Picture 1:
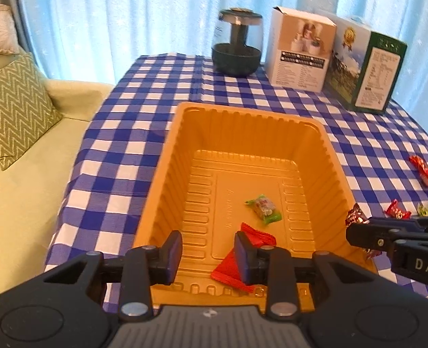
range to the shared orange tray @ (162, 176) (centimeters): 24.8
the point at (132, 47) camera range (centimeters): 89.5
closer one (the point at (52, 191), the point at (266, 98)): point at (266, 98)
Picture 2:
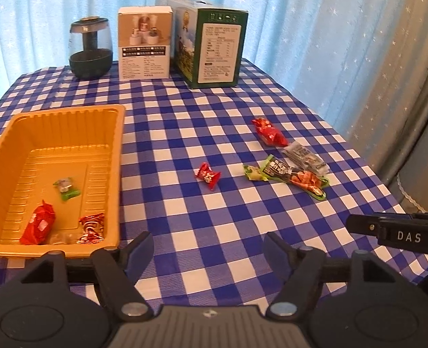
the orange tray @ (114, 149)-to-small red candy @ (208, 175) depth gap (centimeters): 5.5
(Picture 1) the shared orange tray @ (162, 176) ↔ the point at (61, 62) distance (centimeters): 117.4
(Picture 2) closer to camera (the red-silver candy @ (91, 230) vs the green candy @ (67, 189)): red-silver candy
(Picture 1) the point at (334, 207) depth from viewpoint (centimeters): 26.6
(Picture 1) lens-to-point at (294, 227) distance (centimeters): 29.5
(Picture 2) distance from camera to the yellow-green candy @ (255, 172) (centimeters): 39.3
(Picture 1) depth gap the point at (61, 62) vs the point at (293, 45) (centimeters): 50.2
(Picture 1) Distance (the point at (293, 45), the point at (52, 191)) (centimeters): 81.8
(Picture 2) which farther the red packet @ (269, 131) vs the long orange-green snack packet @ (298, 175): red packet
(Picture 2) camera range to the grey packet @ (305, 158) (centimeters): 42.7
